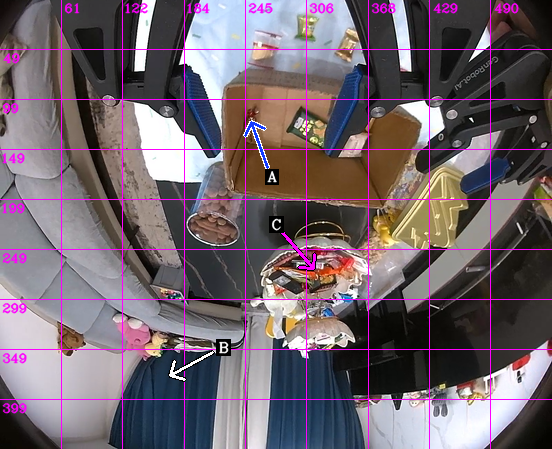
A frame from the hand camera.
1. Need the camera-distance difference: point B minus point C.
~1.225 m
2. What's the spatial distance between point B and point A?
~2.712 m
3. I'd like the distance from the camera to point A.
~0.335 m
